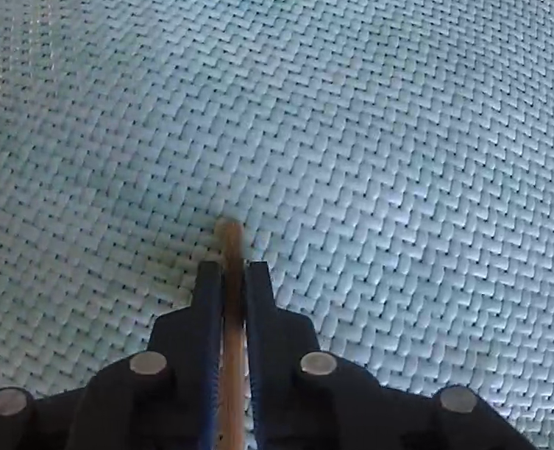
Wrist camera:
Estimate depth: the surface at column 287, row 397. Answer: 8.1 centimetres or so.
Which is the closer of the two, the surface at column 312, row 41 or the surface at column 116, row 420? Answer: The surface at column 116, row 420, by the look of it.
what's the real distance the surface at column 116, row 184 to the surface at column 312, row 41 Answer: Roughly 8.5 centimetres.
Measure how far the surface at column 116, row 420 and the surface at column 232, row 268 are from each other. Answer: ~6.4 centimetres
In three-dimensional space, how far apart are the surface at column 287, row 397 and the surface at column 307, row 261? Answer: ~5.6 centimetres
